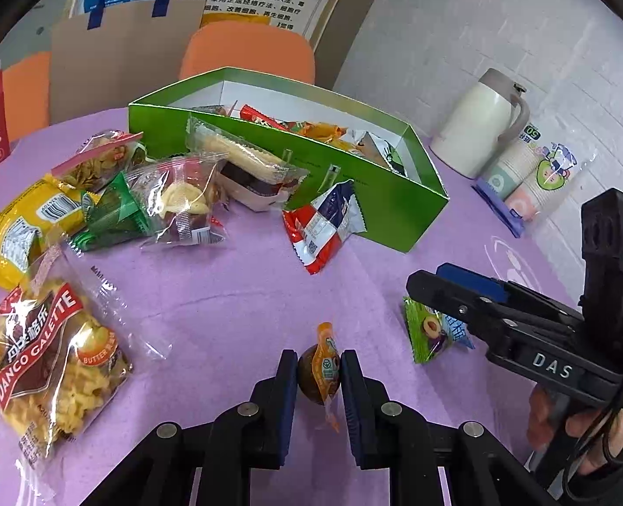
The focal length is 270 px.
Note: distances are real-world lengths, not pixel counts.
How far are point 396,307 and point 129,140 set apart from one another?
0.243 meters

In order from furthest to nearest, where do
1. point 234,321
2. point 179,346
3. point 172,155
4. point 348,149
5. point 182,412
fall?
point 348,149
point 172,155
point 234,321
point 179,346
point 182,412

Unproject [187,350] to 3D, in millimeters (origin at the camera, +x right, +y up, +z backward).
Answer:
(-65, -48, -122)

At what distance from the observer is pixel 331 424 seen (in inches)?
4.31

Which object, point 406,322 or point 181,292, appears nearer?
point 181,292

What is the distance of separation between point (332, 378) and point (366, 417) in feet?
0.124

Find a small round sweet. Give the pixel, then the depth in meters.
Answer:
[319, 375], 0.104 meters

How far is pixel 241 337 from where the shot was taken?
0.137 m

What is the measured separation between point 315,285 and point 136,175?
0.452 feet

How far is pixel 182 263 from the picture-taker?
15.7cm

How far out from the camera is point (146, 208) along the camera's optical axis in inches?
5.57

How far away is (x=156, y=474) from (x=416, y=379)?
0.156 metres

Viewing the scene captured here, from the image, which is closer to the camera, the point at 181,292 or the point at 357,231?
the point at 181,292

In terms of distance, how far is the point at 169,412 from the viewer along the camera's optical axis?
98 mm

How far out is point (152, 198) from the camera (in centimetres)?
13.9

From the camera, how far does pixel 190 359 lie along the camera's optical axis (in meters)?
0.120

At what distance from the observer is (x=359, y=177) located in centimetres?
18.6

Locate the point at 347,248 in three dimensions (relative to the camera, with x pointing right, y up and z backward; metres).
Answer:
(0.028, 0.004, -0.212)
